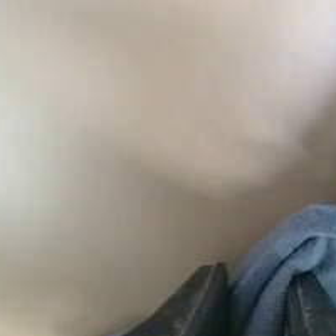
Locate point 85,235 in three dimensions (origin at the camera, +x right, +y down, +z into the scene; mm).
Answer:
(-18, 15, 151)

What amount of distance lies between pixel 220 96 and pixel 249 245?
0.118 ft

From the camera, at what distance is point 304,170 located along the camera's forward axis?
0.148 metres

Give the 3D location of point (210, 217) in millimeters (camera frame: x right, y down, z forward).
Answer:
(10, 11, 151)

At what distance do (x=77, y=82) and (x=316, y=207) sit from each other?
0.056m

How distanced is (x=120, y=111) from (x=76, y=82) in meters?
0.010

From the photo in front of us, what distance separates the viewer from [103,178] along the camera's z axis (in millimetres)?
148

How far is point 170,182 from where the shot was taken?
14.8cm

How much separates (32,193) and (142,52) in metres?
0.039

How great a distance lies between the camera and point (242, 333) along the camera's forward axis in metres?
0.143

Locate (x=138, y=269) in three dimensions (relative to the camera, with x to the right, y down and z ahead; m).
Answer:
(-0.006, 0.023, 0.154)

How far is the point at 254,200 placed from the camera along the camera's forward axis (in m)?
0.149

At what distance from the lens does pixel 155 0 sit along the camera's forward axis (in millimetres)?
138

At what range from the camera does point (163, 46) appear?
14.0 cm

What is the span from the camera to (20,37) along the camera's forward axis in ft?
0.459

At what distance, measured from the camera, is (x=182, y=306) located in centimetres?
11.7

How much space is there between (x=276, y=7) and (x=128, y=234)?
2.34 inches

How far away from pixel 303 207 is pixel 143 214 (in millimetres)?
36
